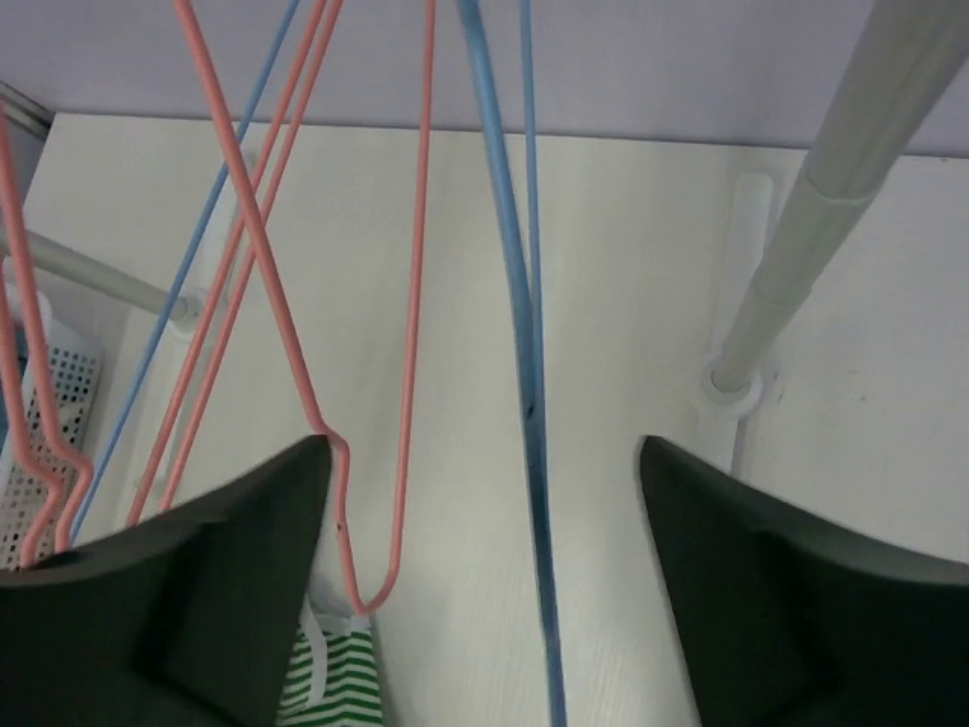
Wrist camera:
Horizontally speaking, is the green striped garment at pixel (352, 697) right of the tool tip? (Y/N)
N

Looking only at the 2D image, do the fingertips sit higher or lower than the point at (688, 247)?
lower

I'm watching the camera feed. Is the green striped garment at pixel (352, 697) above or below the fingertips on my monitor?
below

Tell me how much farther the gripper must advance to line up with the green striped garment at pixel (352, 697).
0.022 m

